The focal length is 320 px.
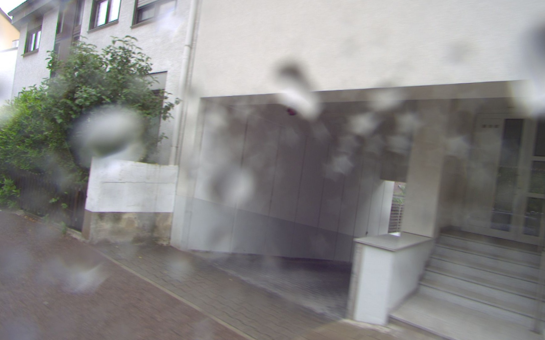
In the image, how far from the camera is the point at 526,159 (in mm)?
5993

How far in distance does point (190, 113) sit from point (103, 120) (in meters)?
1.58

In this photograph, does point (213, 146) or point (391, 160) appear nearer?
point (213, 146)

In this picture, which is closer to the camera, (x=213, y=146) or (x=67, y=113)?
(x=67, y=113)

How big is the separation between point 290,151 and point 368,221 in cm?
633

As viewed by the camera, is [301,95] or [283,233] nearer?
[301,95]

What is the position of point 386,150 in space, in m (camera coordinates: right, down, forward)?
(4.81, -0.80, 13.66)

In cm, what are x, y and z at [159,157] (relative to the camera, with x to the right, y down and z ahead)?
(-235, -26, 679)

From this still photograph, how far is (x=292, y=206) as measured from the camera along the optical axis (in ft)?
29.0

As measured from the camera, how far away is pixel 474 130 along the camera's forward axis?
6.47 metres

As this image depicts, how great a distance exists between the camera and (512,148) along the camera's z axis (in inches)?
242

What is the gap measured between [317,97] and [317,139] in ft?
15.0

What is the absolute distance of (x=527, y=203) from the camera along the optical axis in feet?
19.4

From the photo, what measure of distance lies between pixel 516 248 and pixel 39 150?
9155 mm

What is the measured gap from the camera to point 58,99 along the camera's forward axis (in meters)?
5.67

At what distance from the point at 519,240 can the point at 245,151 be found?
560 cm

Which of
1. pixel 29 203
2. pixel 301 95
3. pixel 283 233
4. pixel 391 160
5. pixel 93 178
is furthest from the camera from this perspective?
pixel 391 160

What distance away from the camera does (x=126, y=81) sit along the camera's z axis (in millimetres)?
5749

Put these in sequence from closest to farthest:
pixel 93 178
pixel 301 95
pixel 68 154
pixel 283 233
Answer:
pixel 301 95, pixel 93 178, pixel 68 154, pixel 283 233

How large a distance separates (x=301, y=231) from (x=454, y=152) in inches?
186

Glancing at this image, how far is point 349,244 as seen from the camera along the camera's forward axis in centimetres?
1207

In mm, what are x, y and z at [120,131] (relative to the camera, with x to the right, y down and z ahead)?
(-2519, -608, 5417)

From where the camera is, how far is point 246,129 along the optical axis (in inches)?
282
